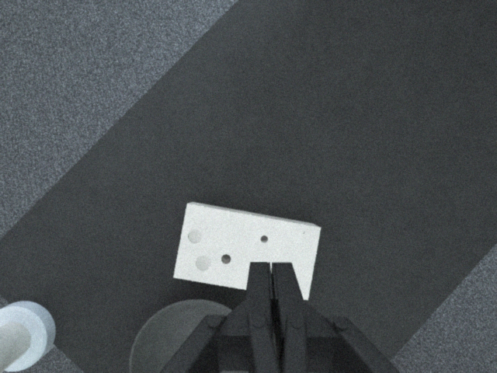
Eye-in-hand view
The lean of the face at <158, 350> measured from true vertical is 56 deg.
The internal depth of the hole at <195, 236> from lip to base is 0.4 cm.
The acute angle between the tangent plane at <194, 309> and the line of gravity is 52 deg.
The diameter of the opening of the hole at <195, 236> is 1.9 cm.
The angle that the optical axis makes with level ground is 88 deg.
